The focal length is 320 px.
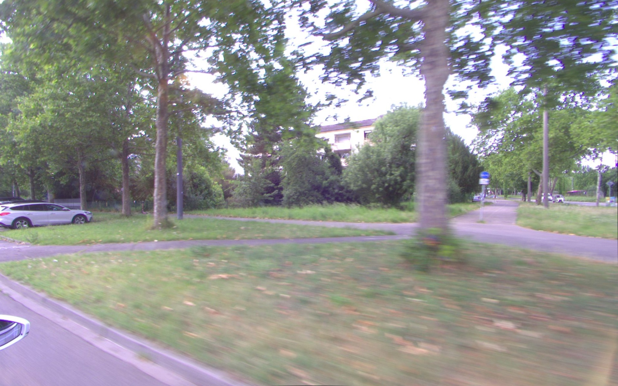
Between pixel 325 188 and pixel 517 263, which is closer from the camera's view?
pixel 517 263

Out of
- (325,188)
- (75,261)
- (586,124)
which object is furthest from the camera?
(586,124)

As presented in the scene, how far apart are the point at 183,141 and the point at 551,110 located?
21.1m

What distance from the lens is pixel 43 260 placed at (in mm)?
7108

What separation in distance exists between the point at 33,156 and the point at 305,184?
19065mm

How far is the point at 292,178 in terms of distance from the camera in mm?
27432

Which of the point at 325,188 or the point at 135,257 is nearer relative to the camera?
the point at 135,257

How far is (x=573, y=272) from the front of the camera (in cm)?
590

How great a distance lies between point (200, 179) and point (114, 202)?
20.2 m

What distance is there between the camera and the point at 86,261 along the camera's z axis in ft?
22.7

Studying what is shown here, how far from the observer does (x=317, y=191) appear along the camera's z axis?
28.7 meters

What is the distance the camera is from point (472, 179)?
45128 mm

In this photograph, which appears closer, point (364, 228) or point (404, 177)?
point (364, 228)

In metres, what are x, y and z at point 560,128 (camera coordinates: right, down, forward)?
(26.48, -7.15, 33.37)

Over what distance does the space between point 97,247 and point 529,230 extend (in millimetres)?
17287

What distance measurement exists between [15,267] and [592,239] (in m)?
16.8

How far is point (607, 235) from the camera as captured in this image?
1172 centimetres

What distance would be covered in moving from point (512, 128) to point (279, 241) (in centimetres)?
3669

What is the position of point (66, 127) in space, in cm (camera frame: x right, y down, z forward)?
(-1334, -379, 1736)

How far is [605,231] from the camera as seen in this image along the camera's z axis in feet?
41.2

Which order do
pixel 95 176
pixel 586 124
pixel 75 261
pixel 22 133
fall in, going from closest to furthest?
pixel 75 261, pixel 22 133, pixel 586 124, pixel 95 176

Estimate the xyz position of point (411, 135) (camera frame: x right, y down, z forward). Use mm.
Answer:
(7349, -4417, 22826)

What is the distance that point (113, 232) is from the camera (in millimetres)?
12108
